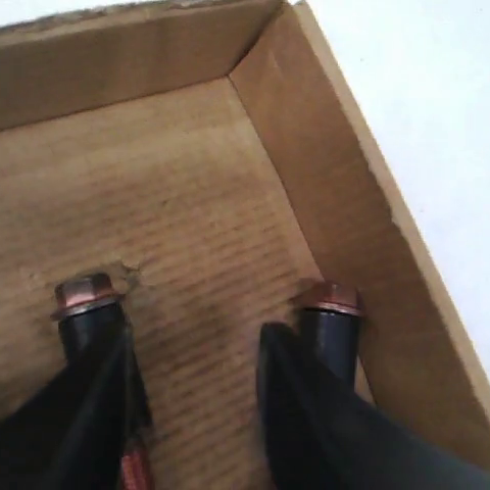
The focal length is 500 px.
Which is farther from the spot the photo was taken from, the cardboard box seen at (187, 143) or the copper-coloured hex-head metal bolt seen at (81, 293)? -> The cardboard box.
The cardboard box seen at (187, 143) from the copper-coloured hex-head metal bolt seen at (81, 293), distance, in m? No need to be exact. -> Around 0.06 m.
